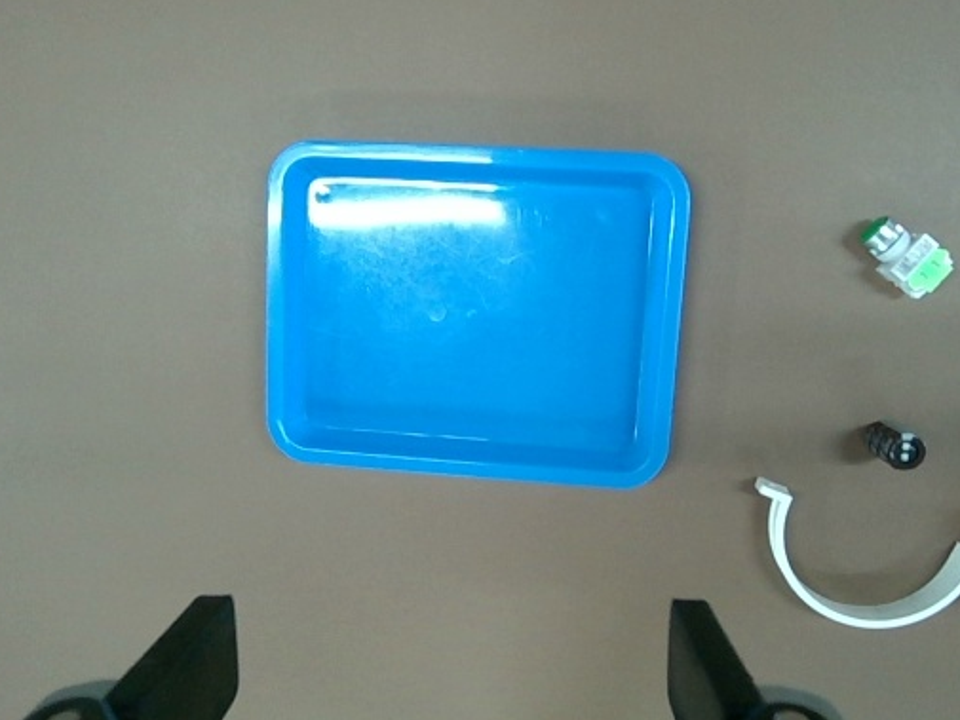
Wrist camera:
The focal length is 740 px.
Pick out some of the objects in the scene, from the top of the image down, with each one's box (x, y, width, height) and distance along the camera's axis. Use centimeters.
1. blue plastic tray: [266, 142, 424, 346], 61.7 cm
2. green and white connector: [861, 217, 93, 81], 55.0 cm
3. black cylindrical part: [865, 422, 61, 47], 55.0 cm

